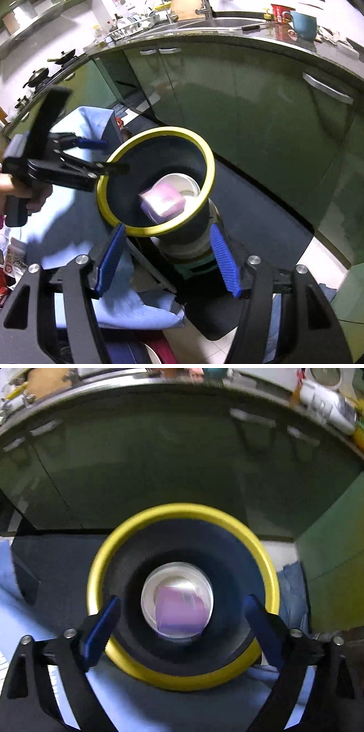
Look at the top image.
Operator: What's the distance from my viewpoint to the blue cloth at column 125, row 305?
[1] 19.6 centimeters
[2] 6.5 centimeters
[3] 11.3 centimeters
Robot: [1]
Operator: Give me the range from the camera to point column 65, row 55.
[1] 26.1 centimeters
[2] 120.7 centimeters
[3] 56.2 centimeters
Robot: [2]
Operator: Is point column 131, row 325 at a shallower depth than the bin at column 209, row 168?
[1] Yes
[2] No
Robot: [1]
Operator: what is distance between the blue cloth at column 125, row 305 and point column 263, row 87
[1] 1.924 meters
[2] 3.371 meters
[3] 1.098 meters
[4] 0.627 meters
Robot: [4]
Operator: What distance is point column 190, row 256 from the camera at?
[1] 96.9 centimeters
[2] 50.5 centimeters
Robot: [2]
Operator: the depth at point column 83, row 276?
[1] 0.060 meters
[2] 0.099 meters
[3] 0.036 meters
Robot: [1]
